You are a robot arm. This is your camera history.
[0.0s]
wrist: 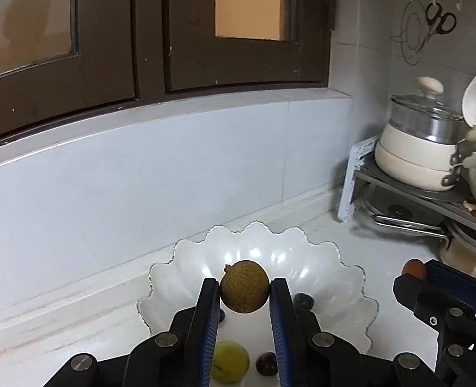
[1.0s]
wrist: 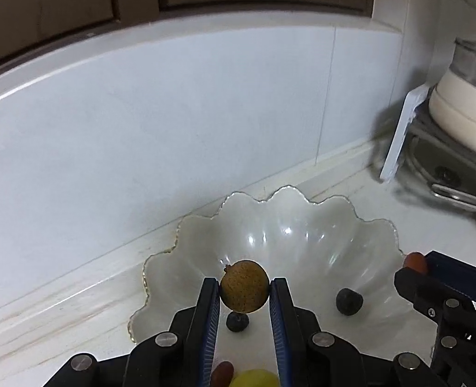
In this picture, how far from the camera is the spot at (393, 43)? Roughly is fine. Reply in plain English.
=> The estimated depth of the spot at (393, 43) from the camera is 345mm.
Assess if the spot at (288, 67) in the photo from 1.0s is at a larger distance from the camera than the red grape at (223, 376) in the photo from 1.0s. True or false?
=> true
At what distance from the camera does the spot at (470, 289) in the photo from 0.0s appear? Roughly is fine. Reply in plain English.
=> The spot at (470, 289) in the photo from 0.0s lies at roughly 110mm from the camera.
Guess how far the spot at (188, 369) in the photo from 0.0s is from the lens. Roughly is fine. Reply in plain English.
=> Relative to the camera, the spot at (188, 369) in the photo from 0.0s sits at a depth of 66mm.
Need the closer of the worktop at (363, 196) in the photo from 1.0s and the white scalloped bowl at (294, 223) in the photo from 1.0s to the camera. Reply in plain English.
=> Looking at the worktop at (363, 196) in the photo from 1.0s and the white scalloped bowl at (294, 223) in the photo from 1.0s, the camera sits closer to the white scalloped bowl.
